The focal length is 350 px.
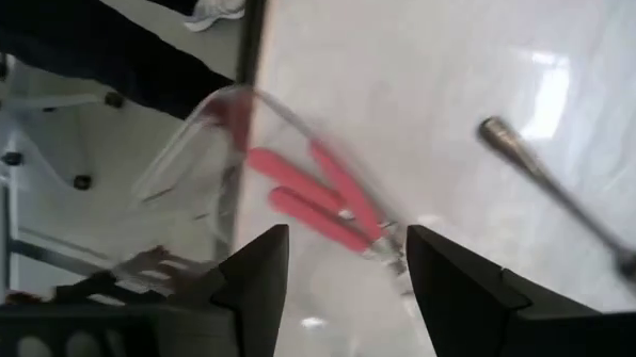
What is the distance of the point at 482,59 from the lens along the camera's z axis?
261 millimetres

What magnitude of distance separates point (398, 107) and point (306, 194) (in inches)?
4.32

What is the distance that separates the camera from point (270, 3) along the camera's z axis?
0.302 meters

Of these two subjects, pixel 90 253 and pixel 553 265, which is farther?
pixel 90 253

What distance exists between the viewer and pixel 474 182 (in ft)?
0.894

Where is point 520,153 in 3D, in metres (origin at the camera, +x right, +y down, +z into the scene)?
(0.155, -0.019, 0.261)

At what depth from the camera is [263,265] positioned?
7.4 cm

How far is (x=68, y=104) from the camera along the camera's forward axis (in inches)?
55.85

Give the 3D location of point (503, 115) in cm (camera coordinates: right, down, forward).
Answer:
(14.2, -4.8, 26.1)

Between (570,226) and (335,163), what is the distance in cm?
18.8

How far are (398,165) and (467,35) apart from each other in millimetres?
113

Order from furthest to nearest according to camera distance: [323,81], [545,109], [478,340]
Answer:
[323,81]
[545,109]
[478,340]

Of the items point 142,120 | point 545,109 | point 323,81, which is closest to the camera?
point 545,109

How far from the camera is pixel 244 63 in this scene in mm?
316

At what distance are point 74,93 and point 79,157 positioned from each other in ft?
0.891

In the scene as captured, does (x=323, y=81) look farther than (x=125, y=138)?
No

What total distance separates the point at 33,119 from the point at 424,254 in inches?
77.56

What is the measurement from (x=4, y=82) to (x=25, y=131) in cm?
22.1

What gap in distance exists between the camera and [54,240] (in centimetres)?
157.4

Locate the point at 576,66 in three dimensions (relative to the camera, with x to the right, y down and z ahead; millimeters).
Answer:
(186, -81, 244)

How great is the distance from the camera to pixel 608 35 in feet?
0.778

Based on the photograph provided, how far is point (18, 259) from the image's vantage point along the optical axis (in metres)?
1.665

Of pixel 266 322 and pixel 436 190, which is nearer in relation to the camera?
pixel 266 322
